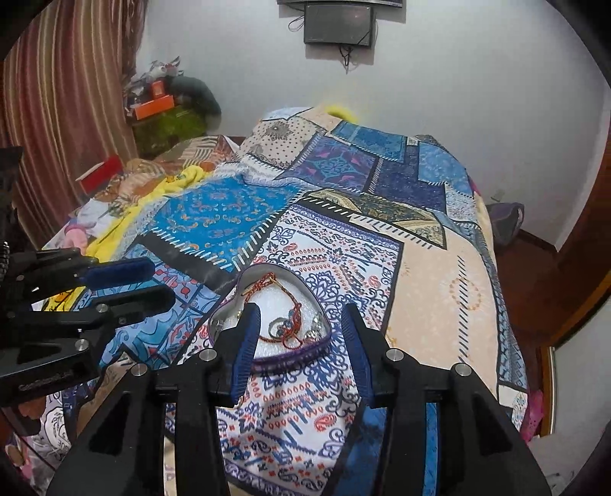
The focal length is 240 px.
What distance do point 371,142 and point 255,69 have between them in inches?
44.66

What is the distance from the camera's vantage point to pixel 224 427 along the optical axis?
14.2 centimetres

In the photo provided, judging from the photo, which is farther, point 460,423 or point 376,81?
point 376,81

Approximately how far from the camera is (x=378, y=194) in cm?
50.7

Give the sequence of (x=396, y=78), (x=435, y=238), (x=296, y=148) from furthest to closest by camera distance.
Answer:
(x=396, y=78), (x=296, y=148), (x=435, y=238)

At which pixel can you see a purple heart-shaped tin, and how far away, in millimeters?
(290, 357), 169 millimeters

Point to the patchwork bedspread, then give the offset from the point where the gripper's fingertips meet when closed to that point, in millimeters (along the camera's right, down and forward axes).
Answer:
(439,297), offset (175, 20, 122)

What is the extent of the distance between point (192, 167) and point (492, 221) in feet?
4.99

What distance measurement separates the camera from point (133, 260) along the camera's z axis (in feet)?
0.45

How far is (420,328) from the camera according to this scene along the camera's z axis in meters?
0.22

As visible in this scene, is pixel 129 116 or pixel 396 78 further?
pixel 129 116

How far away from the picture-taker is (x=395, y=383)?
65 mm

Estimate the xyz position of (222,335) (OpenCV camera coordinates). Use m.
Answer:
(-0.031, 0.035, 0.091)

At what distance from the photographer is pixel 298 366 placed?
186mm

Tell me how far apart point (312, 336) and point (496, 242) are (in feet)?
4.67

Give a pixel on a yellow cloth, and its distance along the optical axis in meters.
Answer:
(115, 228), 0.454 meters

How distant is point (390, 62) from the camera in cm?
94.1

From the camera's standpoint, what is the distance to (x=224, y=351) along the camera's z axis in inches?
3.18

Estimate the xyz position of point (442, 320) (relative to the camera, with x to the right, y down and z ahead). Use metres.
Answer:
(0.168, 0.079, 0.228)

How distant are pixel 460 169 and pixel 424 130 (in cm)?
77.3
